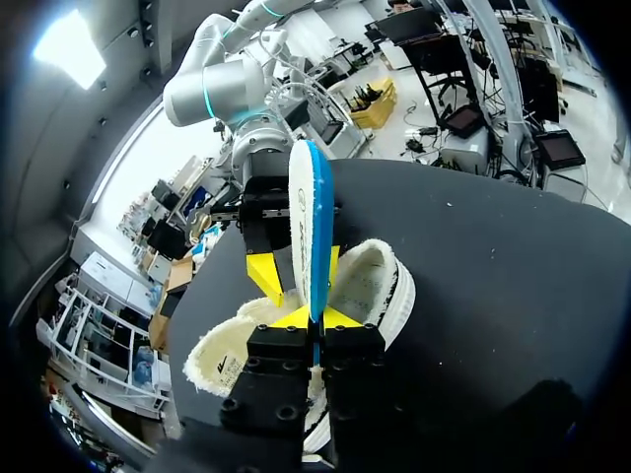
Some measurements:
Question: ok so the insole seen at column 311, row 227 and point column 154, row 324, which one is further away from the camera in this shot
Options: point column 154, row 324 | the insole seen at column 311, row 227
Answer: point column 154, row 324

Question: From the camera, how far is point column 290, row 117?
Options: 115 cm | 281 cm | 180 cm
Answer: 115 cm

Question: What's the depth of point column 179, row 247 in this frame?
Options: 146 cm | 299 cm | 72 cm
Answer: 299 cm

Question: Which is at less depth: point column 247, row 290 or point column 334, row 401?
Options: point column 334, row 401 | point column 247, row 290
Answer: point column 334, row 401

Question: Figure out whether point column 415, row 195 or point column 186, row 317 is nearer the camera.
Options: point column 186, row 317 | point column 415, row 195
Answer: point column 415, row 195

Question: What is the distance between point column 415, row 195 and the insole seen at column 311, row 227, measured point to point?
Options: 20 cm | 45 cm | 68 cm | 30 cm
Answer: 20 cm

